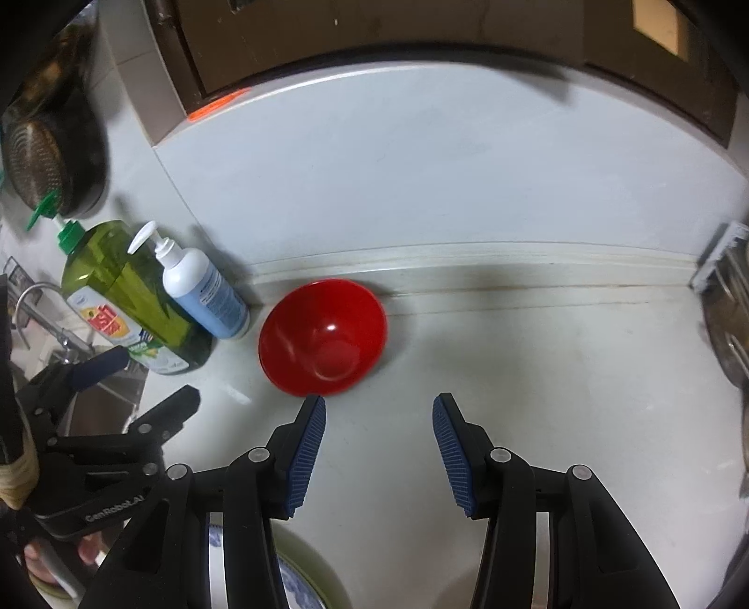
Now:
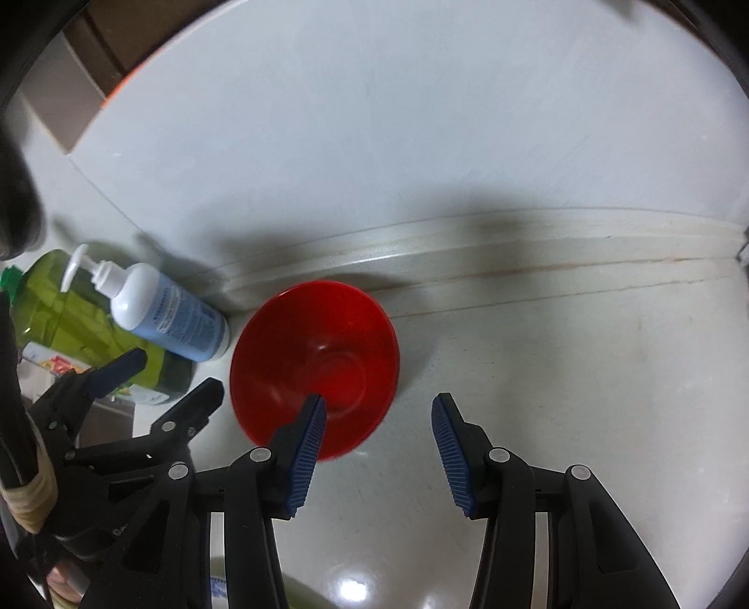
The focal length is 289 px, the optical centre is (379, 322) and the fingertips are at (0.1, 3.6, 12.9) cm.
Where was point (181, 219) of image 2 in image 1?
[235, 221]
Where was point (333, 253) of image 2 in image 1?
[342, 263]
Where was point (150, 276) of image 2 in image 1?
[202, 259]
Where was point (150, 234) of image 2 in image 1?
[205, 228]
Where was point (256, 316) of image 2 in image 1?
[285, 300]
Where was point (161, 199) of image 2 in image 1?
[225, 202]
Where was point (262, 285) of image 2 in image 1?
[285, 282]
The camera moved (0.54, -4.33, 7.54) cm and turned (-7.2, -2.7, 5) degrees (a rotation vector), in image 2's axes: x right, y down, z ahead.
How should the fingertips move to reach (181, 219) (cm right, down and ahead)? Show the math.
Same point in image 1: (235, 221)
Lens distortion: too large to triangulate
Estimated depth ~ 16.9 cm
Right of the camera ~ -14.7 cm
Down from the camera ~ -7.6 cm
Offset = (right, down, depth) - fingertips = (-14.7, -7.6, 16.9) - (0.1, 3.6, 12.9) = (-14.8, -11.2, 4.0) cm
Between the fingers? no
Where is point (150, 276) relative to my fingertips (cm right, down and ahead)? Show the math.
Same point in image 1: (202, 259)
Lens distortion: too large to triangulate
Estimated depth ~ 16.9 cm
Right of the camera ~ -17.7 cm
Down from the camera ~ -3.5 cm
Offset = (right, down, depth) - fingertips = (-17.7, -3.5, 16.9) - (0.1, 3.6, 12.9) = (-17.8, -7.1, 4.0) cm
Between the fingers? no
